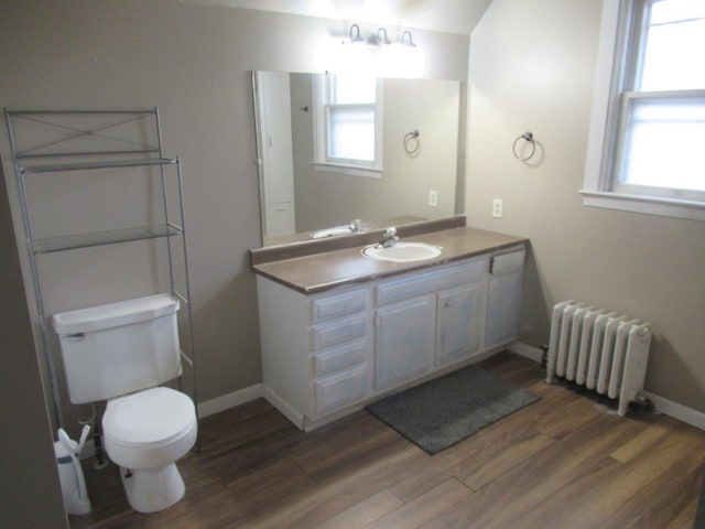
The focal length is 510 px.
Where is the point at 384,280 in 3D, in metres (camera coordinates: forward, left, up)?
(2.65, -0.17, -0.08)

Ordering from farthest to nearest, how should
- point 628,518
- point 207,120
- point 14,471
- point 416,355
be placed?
point 416,355 > point 207,120 > point 628,518 > point 14,471

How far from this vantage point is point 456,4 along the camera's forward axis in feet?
10.0

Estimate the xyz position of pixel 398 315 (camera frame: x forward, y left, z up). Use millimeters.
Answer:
(2752, -245, -275)

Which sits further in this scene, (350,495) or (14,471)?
(350,495)

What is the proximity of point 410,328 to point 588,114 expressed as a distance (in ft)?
5.08

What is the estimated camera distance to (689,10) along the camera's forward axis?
7.99ft

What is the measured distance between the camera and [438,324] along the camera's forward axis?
9.77ft

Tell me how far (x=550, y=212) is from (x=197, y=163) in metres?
2.08

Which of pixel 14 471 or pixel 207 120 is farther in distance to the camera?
pixel 207 120

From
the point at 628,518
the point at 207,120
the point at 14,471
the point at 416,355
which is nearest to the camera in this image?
the point at 14,471

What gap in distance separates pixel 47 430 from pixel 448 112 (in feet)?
9.97

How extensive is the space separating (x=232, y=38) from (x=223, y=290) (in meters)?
1.25

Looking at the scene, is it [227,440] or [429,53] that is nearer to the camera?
[227,440]

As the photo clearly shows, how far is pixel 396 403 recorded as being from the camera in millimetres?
2867

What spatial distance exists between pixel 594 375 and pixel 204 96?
2.54 metres

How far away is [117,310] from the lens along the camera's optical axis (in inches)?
89.6

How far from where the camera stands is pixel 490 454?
2459 mm

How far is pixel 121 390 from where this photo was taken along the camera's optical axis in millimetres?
2270

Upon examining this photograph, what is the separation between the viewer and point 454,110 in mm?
3453

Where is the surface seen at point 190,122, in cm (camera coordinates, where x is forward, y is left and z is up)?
(242, 77, 67)

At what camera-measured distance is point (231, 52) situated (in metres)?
2.46

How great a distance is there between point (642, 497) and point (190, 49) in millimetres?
2793
